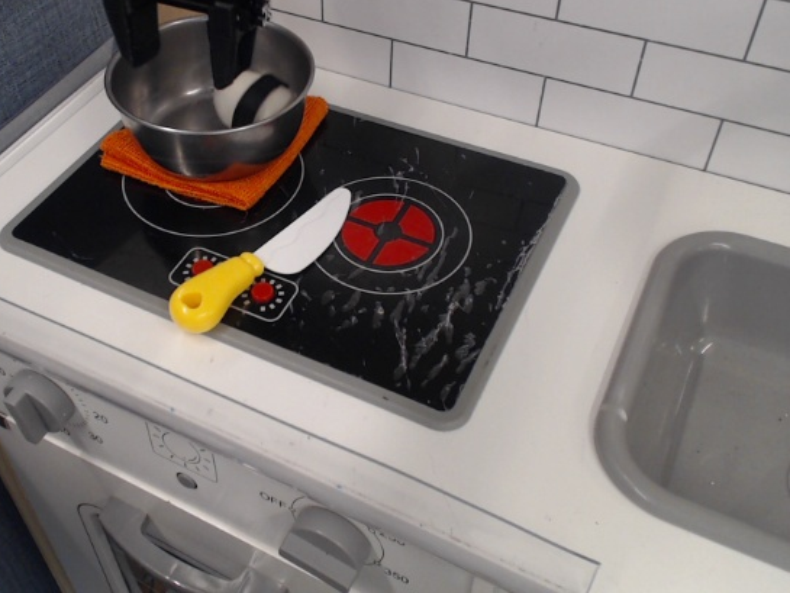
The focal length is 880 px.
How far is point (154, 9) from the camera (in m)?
0.483
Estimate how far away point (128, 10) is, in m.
0.462
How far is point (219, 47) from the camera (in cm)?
44.5
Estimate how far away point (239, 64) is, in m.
0.472
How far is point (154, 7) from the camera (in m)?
0.483
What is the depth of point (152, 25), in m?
0.486
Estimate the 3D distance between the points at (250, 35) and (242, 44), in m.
0.007
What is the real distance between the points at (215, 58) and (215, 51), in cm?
0.4
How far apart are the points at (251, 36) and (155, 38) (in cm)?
6.4
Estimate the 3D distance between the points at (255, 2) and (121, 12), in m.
0.077
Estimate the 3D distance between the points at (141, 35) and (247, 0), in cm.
7.4
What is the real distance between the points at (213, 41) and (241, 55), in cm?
2.8
